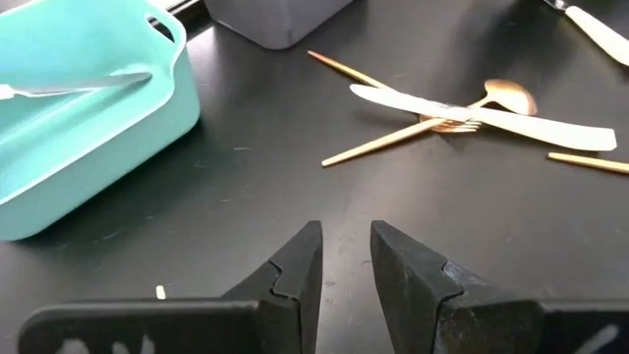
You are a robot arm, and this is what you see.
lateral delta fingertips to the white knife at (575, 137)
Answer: right 19.6 centimetres
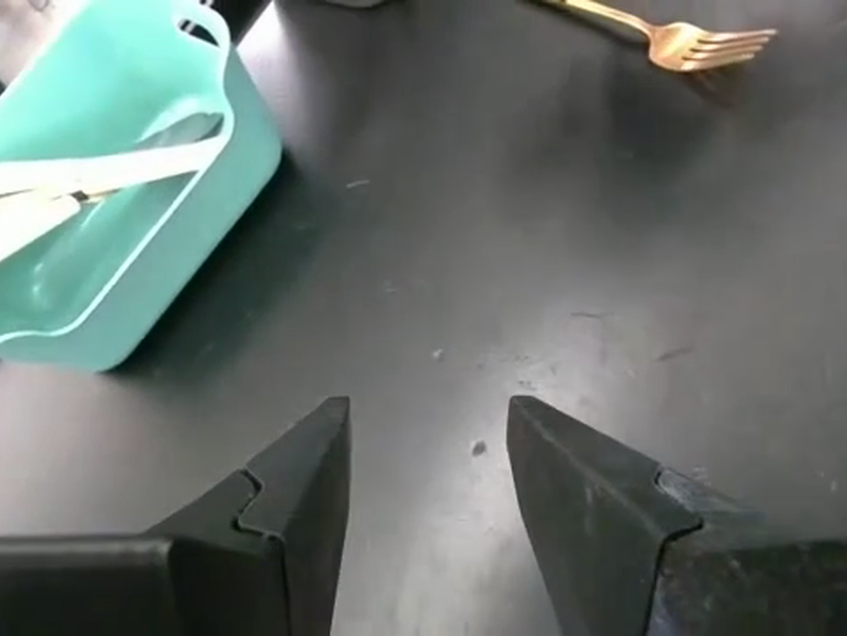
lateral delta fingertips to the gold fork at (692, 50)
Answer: right 13.2 centimetres
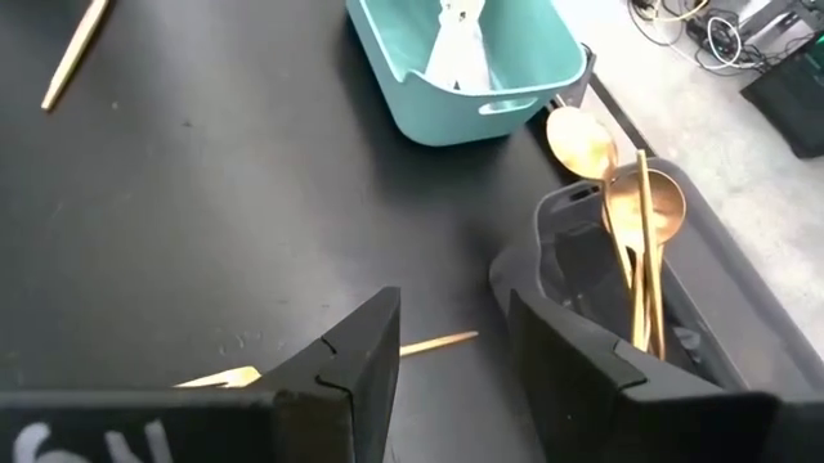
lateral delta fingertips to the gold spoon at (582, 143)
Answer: right 9.1 centimetres
